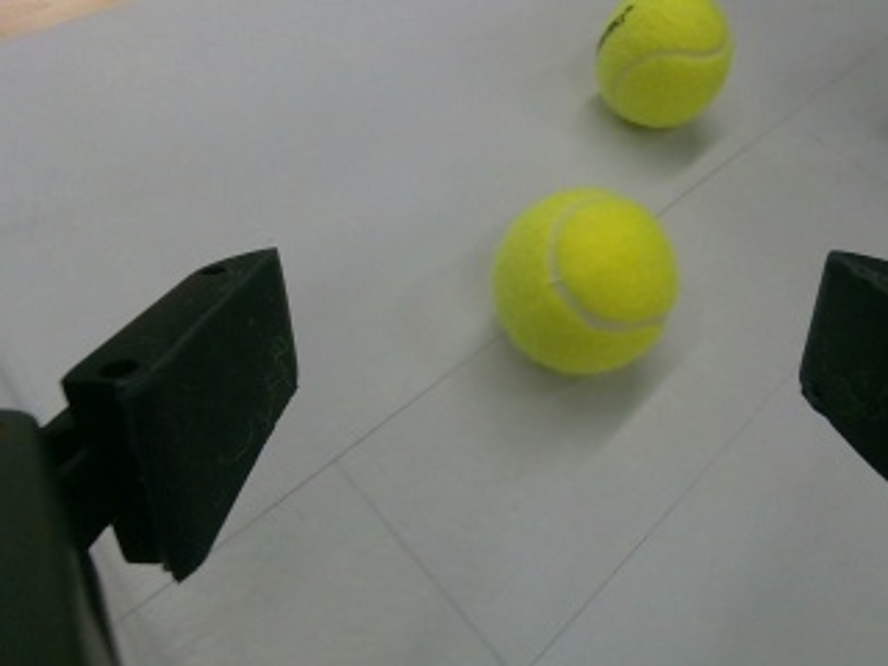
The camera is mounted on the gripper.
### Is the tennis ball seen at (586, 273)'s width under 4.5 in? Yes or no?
Yes.

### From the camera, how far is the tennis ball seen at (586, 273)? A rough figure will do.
7 in.

